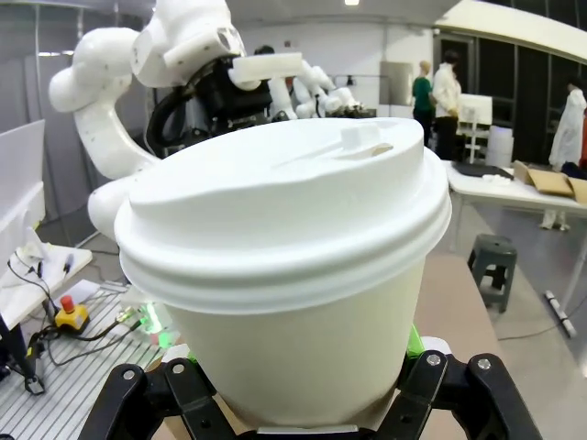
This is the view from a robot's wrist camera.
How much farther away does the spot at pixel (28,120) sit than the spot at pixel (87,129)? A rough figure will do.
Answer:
1.8 metres
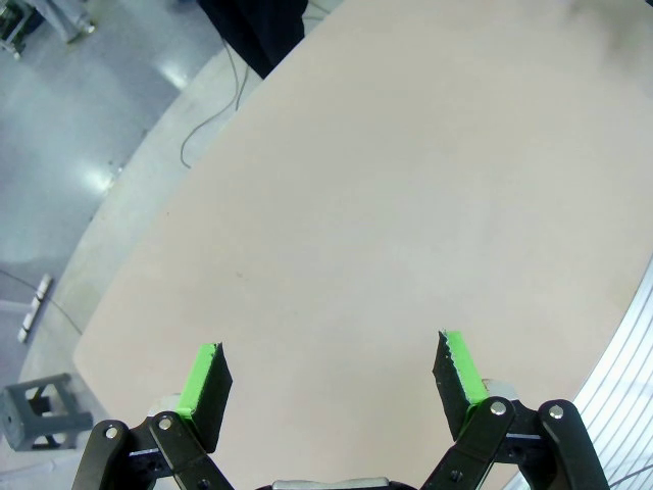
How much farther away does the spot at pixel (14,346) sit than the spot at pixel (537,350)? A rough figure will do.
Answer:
1.4 metres
